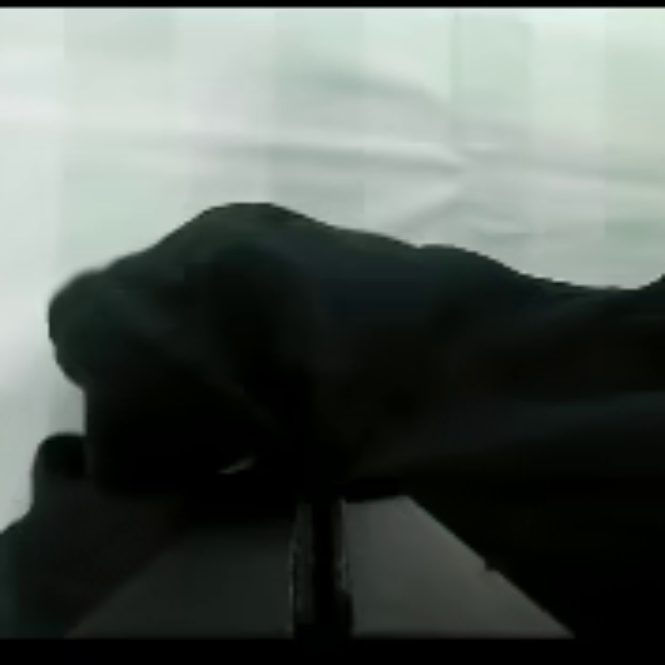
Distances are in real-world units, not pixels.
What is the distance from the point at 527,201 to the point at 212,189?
0.14m

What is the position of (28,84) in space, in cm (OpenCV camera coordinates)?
(-10.8, -8.8, 32.0)

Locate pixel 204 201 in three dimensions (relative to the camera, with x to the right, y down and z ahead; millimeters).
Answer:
(-48, -50, 340)

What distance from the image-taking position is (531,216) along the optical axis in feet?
1.28

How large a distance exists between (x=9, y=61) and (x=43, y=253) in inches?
2.70

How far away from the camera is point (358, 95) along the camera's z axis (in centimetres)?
36.5

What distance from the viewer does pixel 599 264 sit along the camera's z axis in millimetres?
401

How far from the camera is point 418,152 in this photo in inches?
14.67

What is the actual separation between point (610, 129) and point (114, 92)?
0.717 feet

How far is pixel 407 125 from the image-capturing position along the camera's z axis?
14.63 inches

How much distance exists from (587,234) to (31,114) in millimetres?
236

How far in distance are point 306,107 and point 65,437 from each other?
156 mm

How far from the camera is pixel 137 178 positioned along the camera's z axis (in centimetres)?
33.2

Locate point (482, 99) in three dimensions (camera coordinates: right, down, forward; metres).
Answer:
(0.064, -0.099, 0.385)

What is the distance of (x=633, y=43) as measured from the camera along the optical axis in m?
0.41

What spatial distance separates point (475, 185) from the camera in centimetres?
38.1

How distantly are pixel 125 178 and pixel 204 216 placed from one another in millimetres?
32

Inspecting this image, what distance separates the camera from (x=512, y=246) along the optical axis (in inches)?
15.20
